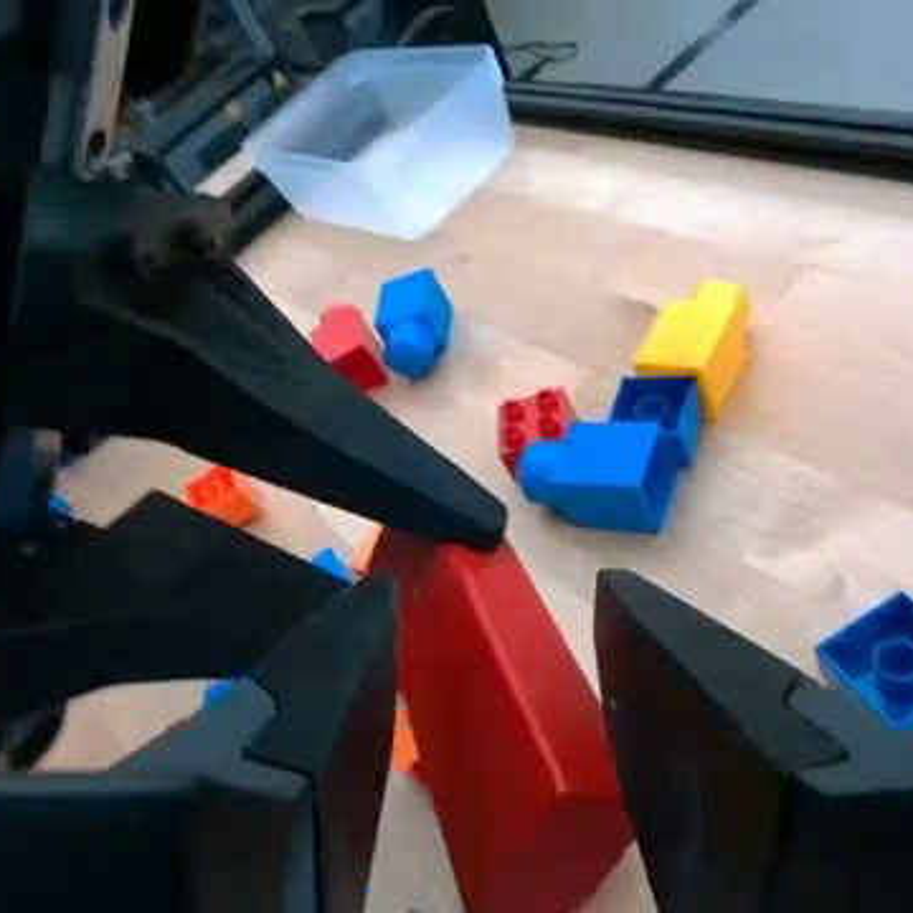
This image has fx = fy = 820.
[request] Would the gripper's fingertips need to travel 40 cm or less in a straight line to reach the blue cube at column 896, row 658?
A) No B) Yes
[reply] B
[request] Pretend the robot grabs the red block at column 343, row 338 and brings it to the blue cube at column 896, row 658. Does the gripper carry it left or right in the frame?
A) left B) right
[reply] B
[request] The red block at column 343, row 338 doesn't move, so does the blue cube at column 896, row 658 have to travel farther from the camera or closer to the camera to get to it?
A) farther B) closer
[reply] A
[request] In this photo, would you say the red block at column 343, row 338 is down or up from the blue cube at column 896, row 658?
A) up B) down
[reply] A
